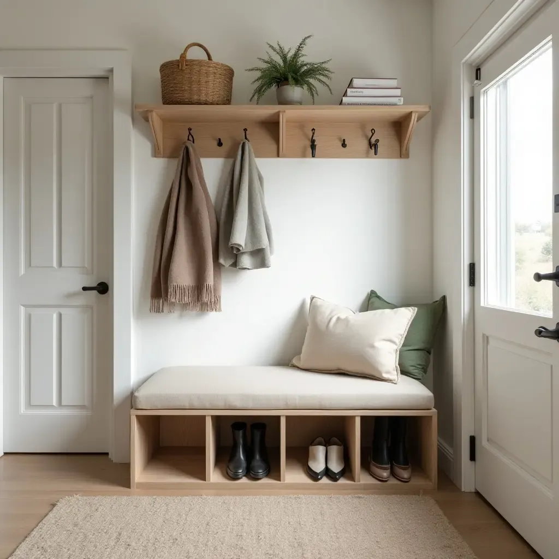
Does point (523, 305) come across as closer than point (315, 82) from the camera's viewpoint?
Yes

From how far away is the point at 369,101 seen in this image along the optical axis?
7.20 feet

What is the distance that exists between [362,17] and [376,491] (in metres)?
2.23

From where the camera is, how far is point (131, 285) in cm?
236

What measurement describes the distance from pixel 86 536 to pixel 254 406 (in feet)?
2.45

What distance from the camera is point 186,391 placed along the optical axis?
1994 millimetres

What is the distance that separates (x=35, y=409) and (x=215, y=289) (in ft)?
3.72

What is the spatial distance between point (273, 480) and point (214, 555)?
1.75 ft

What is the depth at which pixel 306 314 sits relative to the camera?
2.42 metres

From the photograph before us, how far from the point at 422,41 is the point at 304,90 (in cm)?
64

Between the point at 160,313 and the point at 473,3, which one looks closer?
the point at 473,3

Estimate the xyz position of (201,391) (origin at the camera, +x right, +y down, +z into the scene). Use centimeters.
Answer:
(-33, 47, 199)

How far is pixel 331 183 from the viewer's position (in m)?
2.41

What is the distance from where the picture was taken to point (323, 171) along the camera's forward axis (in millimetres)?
2406

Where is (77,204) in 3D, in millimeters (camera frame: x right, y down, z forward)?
(-1021, -379, 2420)

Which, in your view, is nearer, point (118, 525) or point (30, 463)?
point (118, 525)

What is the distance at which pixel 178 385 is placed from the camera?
6.70 ft

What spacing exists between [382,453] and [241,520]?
0.68 metres

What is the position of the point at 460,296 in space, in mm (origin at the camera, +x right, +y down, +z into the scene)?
(767, 71, 2031)

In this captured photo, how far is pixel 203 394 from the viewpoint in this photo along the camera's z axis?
199 cm

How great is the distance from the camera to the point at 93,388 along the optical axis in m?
2.44
